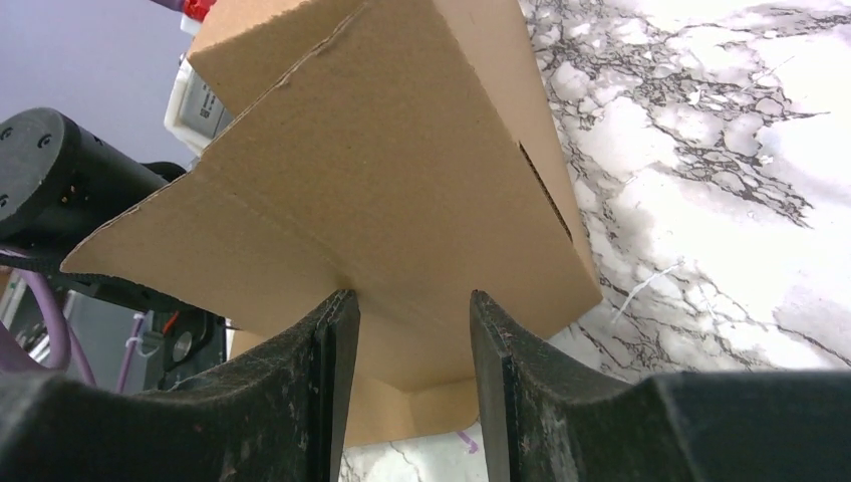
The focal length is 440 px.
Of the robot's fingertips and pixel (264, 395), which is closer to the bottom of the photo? pixel (264, 395)
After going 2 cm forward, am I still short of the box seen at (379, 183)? no
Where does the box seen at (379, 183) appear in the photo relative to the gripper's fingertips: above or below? above
